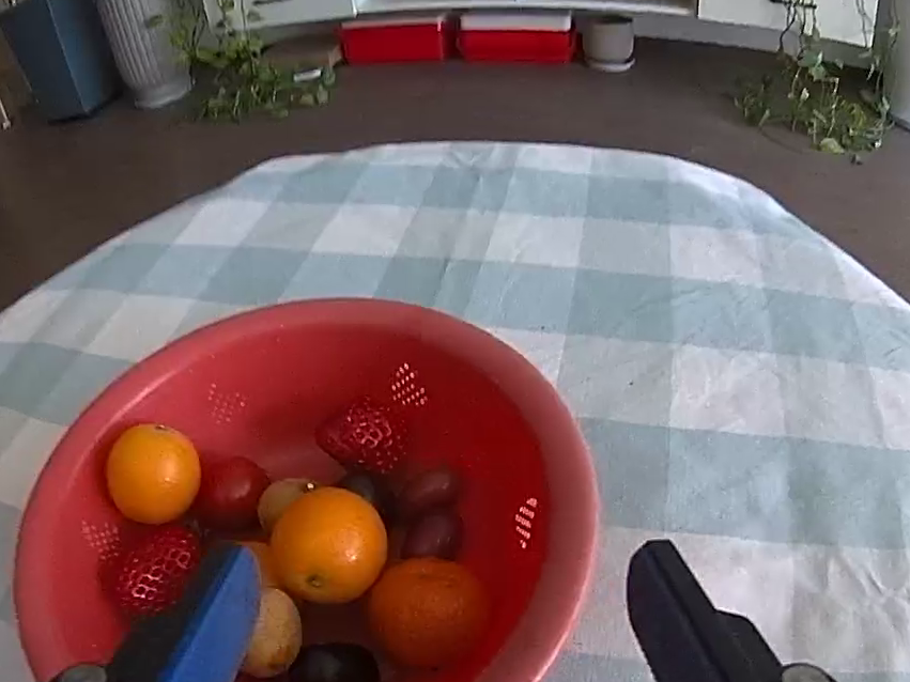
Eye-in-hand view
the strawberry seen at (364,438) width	1.3in.
